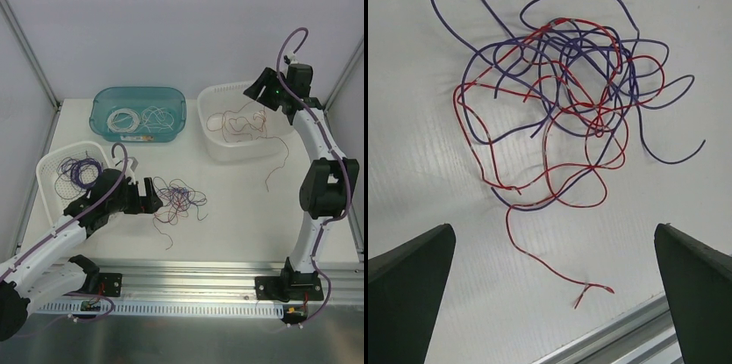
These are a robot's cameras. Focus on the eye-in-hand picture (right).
Tell me how far it is between pixel [399, 28] and pixel [703, 355]. (Unit: m) Just the number. 0.237
What's the distance from my viewpoint to pixel [529, 291]? (Unit: m) Just the number. 0.270
How far is pixel [484, 323] away from pixel [529, 291]? (Unit: m) Just the number. 0.041
Range to pixel [484, 323]? (Unit: m) Just the number. 0.256
